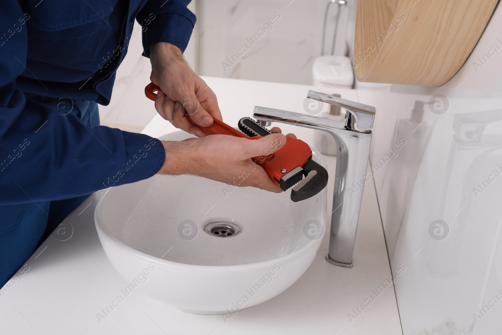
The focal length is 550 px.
(1) How far from the camera would you say the chrome faucet near <345, 169> is? No need to be exact. Reply in plain English.
Solution: Relative to the camera, the chrome faucet near <345, 169> sits at a depth of 84 cm.
(2) How far from the camera would you say point <216, 283> is? No need to be exact. Reply in plain English.
Solution: Relative to the camera, point <216, 283> sits at a depth of 72 cm.
(3) How far from the camera would you say the red pipe wrench near <274, 162> is? No need to be exact. Reply in plain English.
Solution: Relative to the camera, the red pipe wrench near <274, 162> sits at a depth of 82 cm.
(4) How far from the camera would you say point <135, 225> is? No need to be exact. Reply in plain English.
Solution: Relative to the camera, point <135, 225> sits at a depth of 93 cm.
(5) How far from the camera would you say the sink basin near <215, 251> is? No need to be exact. Reply in plain English.
Solution: Relative to the camera, the sink basin near <215, 251> sits at a depth of 93 cm.
